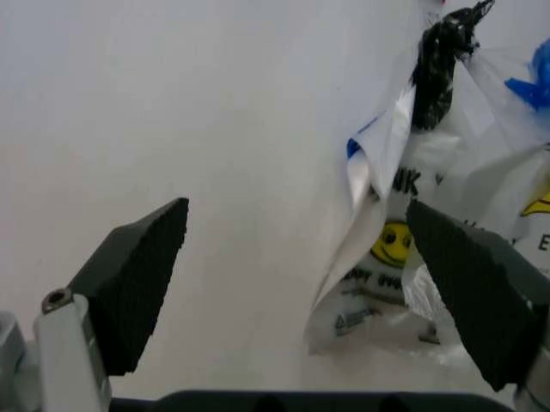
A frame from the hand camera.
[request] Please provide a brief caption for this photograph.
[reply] A gripper with two dark fingers is positioned over crumpled plastic bags.
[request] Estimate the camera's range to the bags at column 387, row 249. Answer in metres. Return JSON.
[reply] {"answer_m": 0.497}
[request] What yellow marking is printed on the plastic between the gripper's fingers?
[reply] It is a yellow smiley face with black features.
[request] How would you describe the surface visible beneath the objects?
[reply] The surface is plain, smooth-looking and whitish.
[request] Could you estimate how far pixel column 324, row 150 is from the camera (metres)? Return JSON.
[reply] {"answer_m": 0.478}
